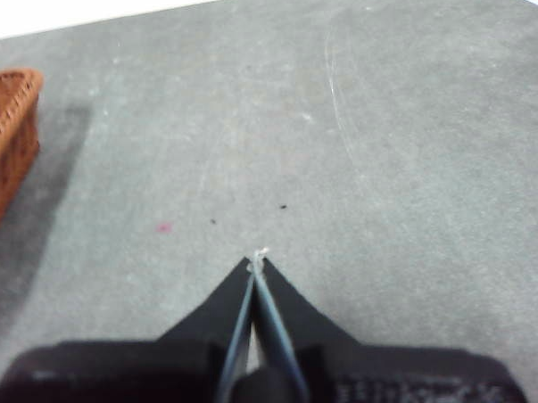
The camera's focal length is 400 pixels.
The planar move that aligns the end effector with the brown wicker basket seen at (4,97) is 227 millimetres to the left and 17 millimetres up.
